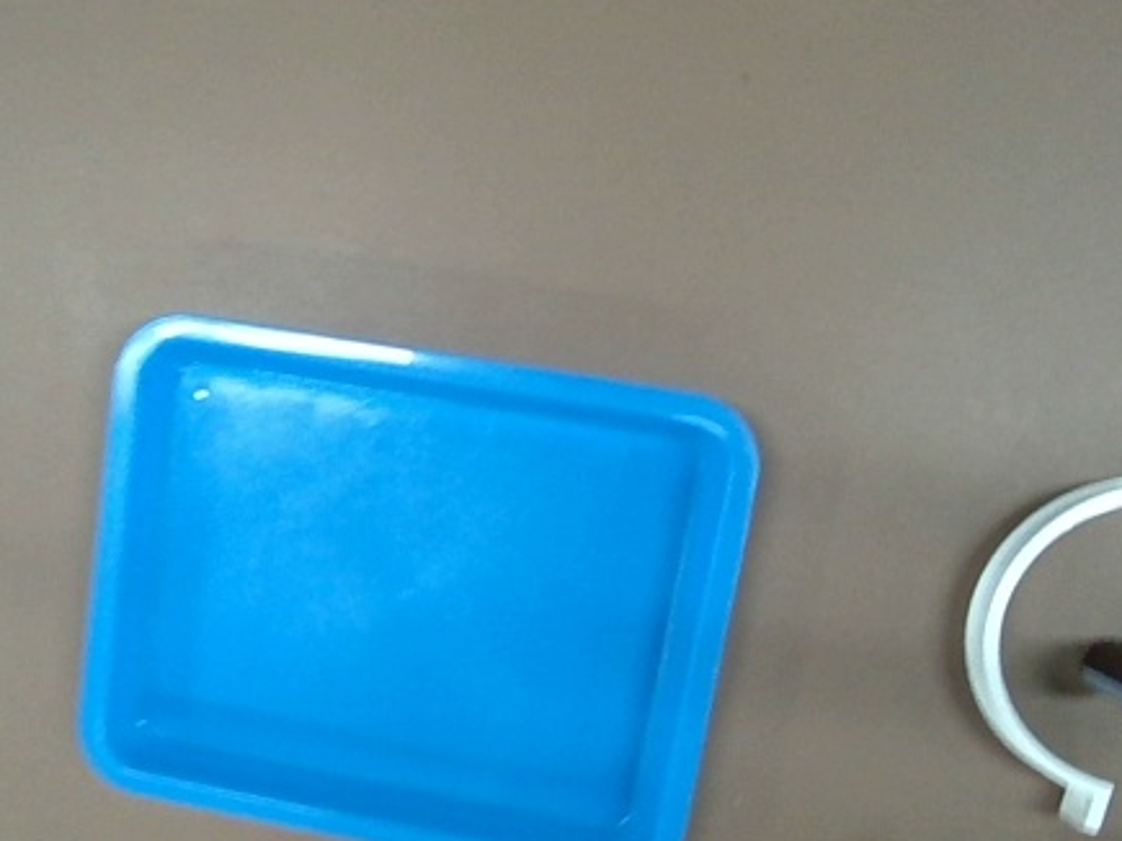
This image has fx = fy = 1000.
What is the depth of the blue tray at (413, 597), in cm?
52.6
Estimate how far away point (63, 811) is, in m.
0.59
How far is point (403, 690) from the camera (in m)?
0.56
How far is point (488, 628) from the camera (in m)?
0.55
